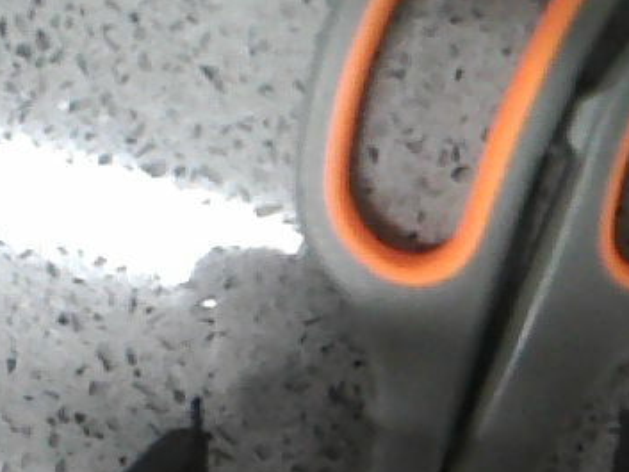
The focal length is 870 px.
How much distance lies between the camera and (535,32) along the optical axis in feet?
0.372

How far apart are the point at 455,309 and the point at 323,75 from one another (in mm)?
36

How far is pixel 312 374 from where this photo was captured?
13.2 cm

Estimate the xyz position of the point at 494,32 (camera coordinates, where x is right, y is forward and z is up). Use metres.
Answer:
(0.025, 0.121, 0.029)

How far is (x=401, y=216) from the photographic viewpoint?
0.415ft

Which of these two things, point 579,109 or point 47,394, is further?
point 47,394

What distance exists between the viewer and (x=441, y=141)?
12.5cm

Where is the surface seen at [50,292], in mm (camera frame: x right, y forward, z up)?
(-38, 133, -8)

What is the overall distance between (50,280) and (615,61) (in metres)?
0.086

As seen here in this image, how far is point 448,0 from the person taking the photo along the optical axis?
121 mm

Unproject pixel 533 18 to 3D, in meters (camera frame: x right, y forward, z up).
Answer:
(0.031, 0.120, 0.030)

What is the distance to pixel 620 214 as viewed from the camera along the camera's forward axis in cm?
12.4

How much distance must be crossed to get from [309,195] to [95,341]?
0.041 m

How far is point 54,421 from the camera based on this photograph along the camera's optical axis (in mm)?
136

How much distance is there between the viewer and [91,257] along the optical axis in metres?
0.132

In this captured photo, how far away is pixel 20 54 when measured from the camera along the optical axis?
0.128 meters
